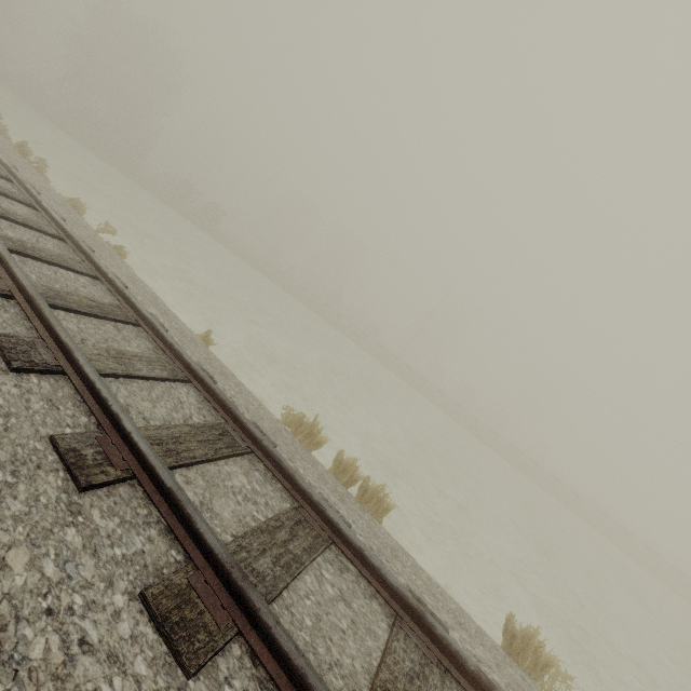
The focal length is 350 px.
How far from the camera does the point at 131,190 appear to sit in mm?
28781

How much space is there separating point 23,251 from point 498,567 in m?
12.5

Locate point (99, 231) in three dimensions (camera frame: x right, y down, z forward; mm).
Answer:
(-6654, -3086, 9359)

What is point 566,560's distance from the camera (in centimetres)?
1438

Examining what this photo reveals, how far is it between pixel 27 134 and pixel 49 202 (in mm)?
19911

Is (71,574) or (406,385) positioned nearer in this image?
(71,574)

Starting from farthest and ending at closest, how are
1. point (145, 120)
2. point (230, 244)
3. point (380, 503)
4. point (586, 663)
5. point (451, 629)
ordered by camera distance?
1. point (145, 120)
2. point (230, 244)
3. point (586, 663)
4. point (380, 503)
5. point (451, 629)

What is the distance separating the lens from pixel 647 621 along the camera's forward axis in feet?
45.6

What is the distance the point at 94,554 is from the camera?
2.18m

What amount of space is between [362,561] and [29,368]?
12.1 feet

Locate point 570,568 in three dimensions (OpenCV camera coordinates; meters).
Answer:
(9.02, 8.93, 13.84)

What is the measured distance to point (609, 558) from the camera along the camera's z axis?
822 inches

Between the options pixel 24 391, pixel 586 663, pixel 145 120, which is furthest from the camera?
pixel 145 120

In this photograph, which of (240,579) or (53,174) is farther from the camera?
(53,174)

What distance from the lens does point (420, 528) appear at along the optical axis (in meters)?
8.63

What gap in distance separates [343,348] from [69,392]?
25193 mm

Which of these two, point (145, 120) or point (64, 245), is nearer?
point (64, 245)

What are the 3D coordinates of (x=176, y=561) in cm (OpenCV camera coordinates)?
(-121, 155, 247)

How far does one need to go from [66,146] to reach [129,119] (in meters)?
16.4

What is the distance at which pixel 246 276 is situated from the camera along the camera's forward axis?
28.0 meters

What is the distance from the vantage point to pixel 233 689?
202cm
